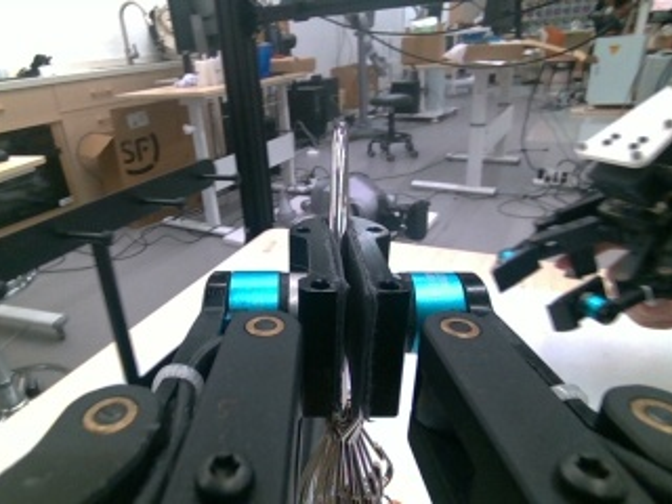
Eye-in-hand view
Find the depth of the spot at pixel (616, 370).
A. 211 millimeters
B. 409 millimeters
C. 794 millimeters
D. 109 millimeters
B.
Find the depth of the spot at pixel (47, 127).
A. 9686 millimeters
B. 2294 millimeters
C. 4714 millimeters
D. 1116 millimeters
B.
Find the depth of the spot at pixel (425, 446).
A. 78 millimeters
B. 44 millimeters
A.
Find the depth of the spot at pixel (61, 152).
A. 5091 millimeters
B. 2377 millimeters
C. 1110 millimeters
B.
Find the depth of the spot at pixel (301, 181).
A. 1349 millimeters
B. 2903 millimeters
B.
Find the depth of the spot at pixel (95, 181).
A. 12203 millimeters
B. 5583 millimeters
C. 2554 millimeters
C.
